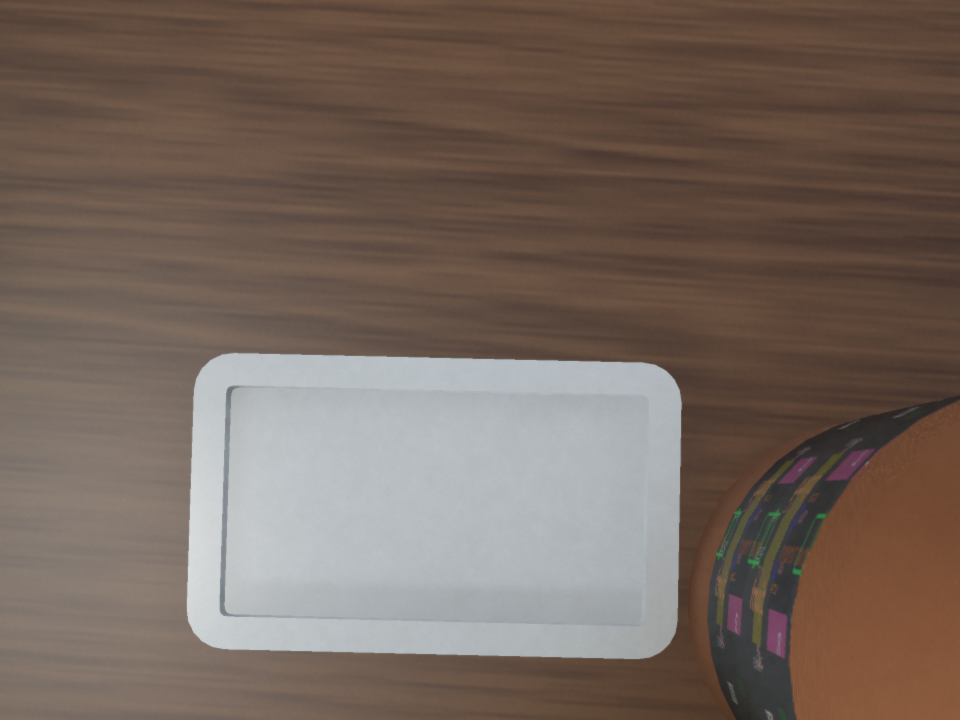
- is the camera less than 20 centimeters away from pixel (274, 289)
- no
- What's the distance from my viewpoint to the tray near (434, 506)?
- 44.6 centimeters
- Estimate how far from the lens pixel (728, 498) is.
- 43.7 centimeters
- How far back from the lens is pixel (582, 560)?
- 44.5 centimeters
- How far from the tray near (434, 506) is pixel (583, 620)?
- 3.8 centimeters
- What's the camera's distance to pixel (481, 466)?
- 44.6 centimeters
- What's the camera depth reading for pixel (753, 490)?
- 40.3 centimeters
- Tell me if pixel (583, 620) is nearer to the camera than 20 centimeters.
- no
